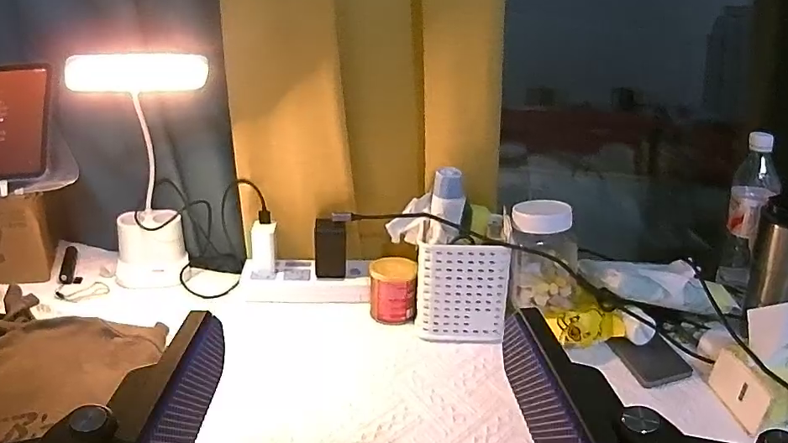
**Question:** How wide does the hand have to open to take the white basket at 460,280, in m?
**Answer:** approx. 0.093 m

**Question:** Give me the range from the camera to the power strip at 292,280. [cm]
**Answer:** approx. 61.2 cm

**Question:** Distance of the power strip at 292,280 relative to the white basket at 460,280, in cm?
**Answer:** approx. 21.0 cm

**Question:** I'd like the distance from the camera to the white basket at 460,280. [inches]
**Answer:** approx. 20.1 in

